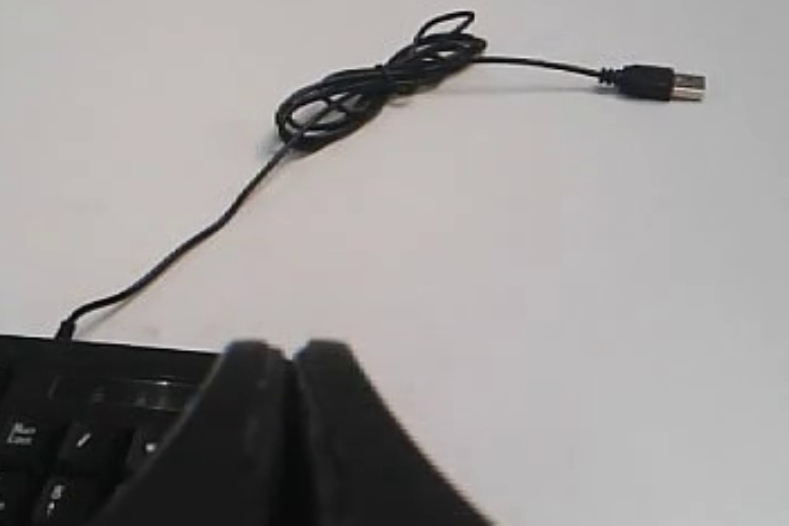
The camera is 25 centimeters above the table.
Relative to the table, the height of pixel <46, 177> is 0 centimeters.
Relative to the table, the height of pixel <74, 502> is 4 centimeters.
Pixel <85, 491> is 4 centimeters above the table.
